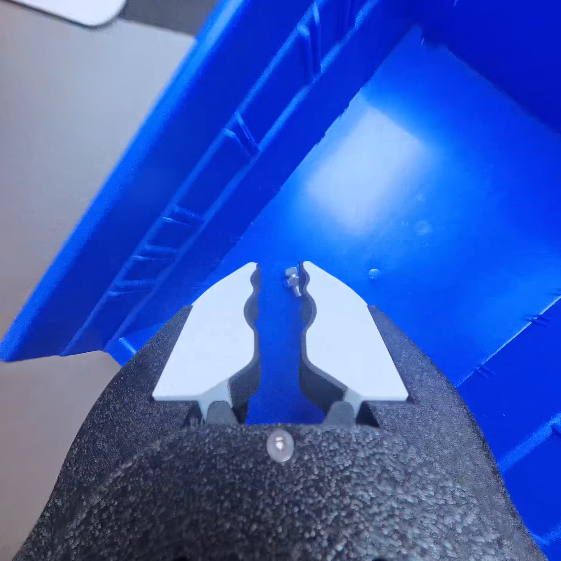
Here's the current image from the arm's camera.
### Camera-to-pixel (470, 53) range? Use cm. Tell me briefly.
Roughly 14.0 centimetres.

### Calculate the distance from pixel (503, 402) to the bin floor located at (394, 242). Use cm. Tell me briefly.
approx 10.8 centimetres

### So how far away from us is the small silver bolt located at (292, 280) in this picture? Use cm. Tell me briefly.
I'd estimate 16.2 centimetres.

